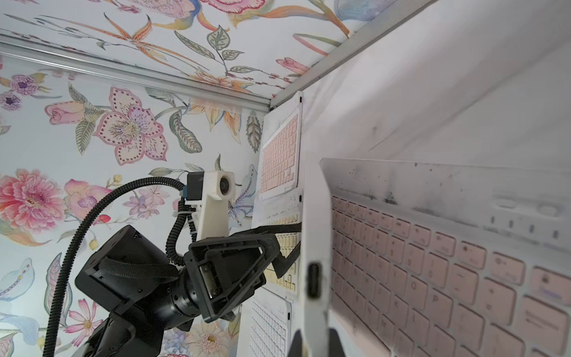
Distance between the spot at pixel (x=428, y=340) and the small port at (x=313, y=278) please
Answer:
11.9 cm
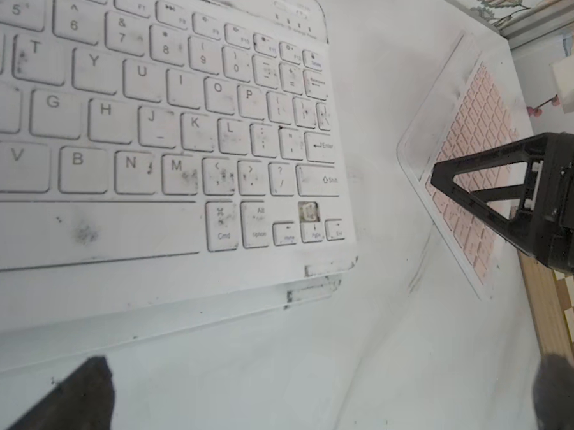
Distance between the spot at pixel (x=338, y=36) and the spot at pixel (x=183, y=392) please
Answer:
22.5 cm
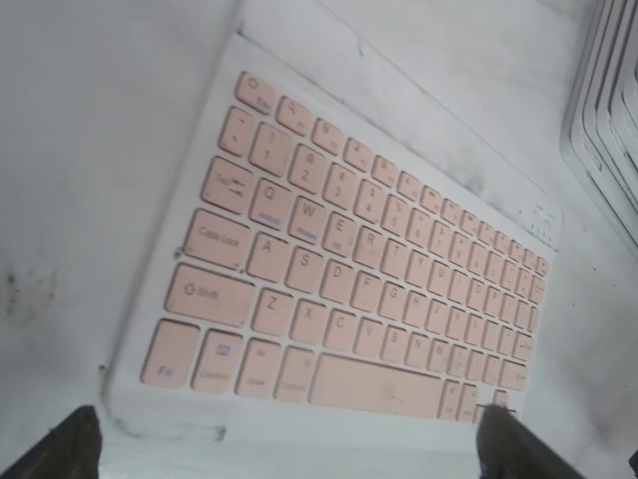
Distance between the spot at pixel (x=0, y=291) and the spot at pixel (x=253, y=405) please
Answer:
8.8 cm
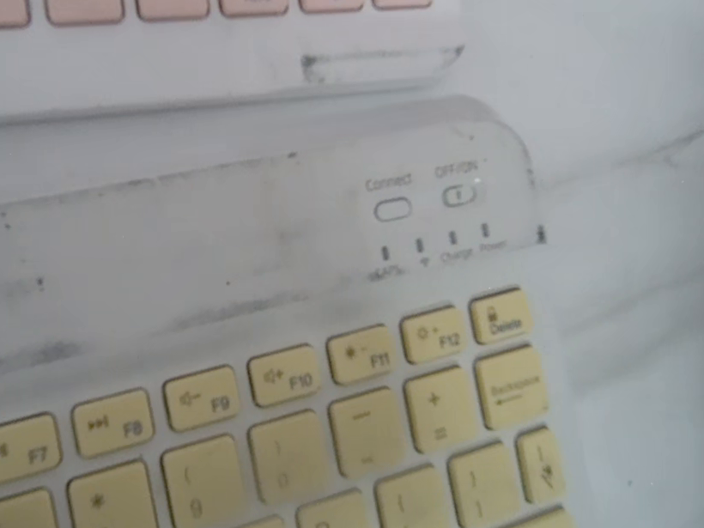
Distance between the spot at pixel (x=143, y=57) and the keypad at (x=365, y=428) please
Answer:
8.1 cm
